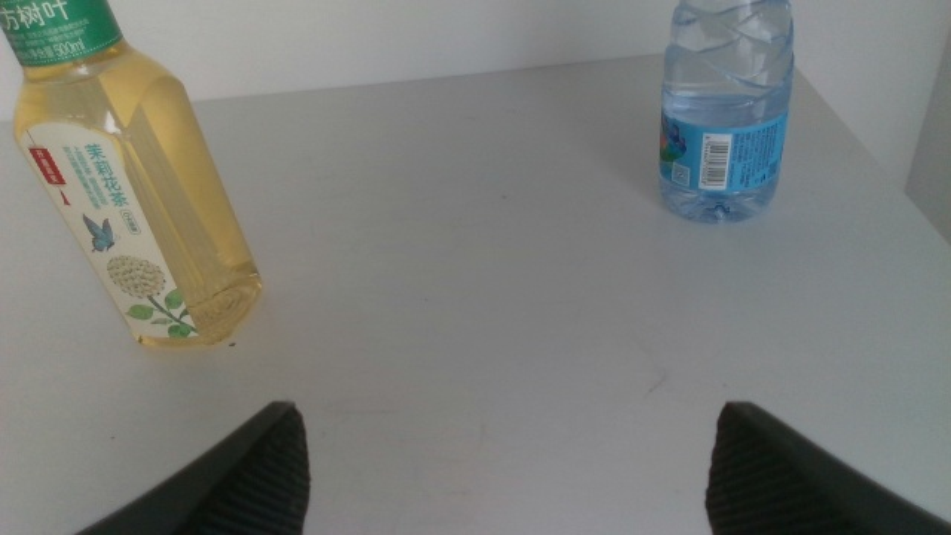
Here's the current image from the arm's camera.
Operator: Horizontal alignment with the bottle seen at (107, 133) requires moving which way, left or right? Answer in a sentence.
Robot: The bottle seen at (107, 133) is positioned to the gripper's left.
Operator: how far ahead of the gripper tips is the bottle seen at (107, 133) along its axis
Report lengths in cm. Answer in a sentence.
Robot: The gripper's remaining advance to be level with the bottle seen at (107, 133) is 17.5 cm.
